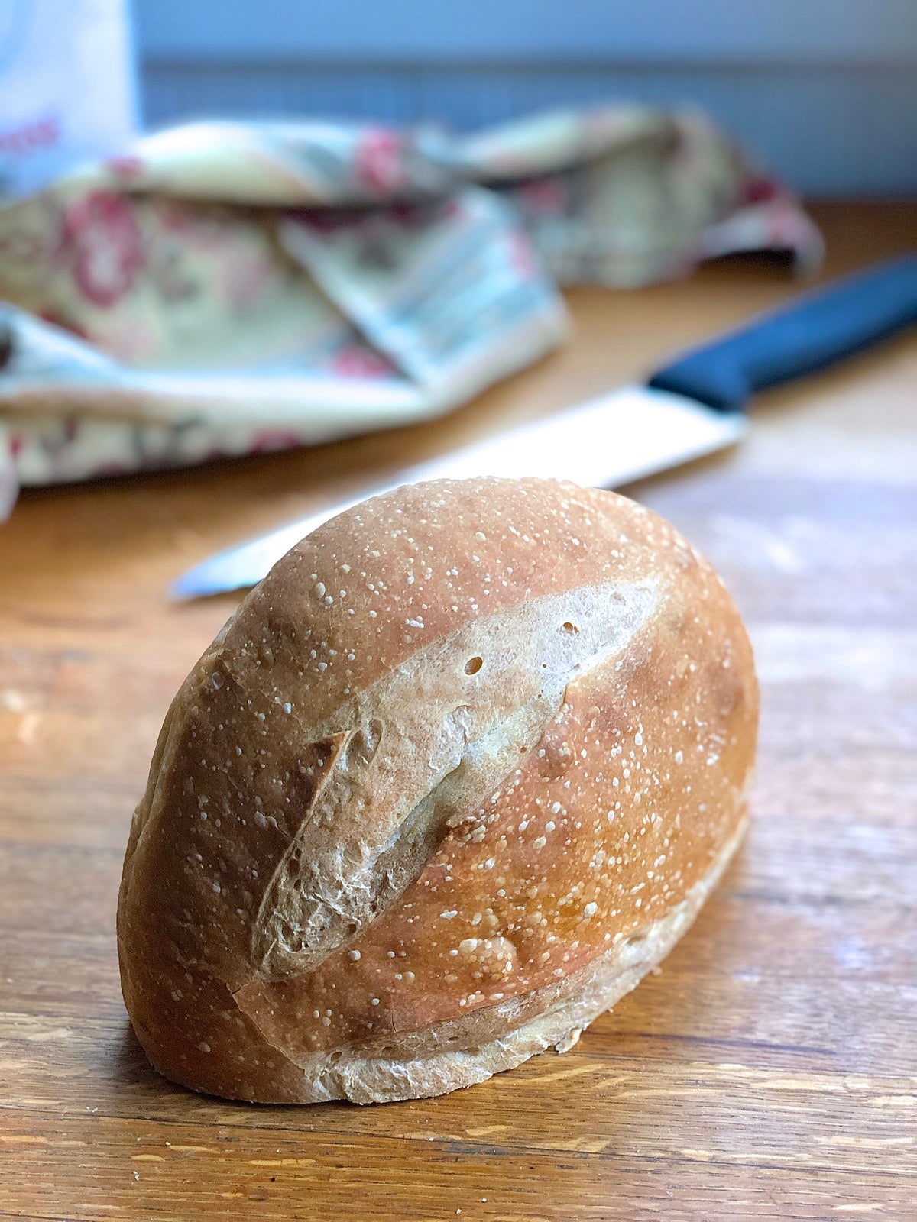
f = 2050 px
Input: Ignore everything else; how wide is the crusty bread loaf near column 437, row 797? Tell me briefly.
Output: Somewhere near 13.1 centimetres.
Input: What depth would a depth sensor at the camera report for the crusty bread loaf near column 437, row 797? Answer in a sentence.
Output: The camera is 49.1 centimetres from the crusty bread loaf near column 437, row 797.
